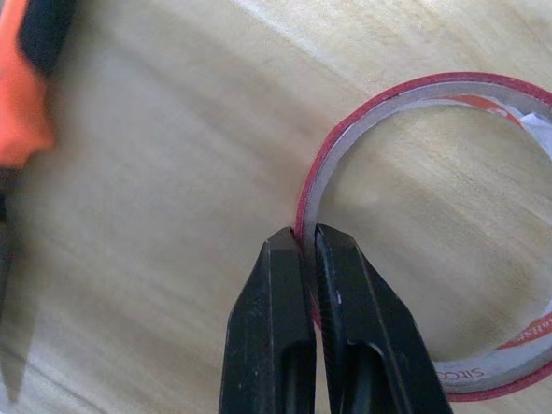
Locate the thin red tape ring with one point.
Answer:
(443, 236)

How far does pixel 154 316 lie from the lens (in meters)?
0.111

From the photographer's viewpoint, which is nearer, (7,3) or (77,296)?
(7,3)

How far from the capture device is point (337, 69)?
0.337 feet

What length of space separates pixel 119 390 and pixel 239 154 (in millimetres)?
82

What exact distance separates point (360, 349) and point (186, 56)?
88 mm

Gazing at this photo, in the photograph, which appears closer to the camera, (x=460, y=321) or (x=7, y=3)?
(x=7, y=3)

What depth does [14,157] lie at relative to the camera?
0.321 ft

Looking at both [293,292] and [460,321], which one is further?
[460,321]

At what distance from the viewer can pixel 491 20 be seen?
10.1cm

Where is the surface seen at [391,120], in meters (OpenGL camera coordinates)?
(0.032, 0.024, -0.102)

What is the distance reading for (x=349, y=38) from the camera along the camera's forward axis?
0.335ft

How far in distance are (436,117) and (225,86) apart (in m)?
0.059

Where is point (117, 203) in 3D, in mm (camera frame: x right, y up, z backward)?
(-46, 1, -107)

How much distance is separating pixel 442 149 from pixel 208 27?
0.243 feet

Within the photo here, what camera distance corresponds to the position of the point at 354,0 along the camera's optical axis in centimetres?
10.1

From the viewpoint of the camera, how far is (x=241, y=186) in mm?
106

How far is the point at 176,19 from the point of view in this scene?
0.336 ft
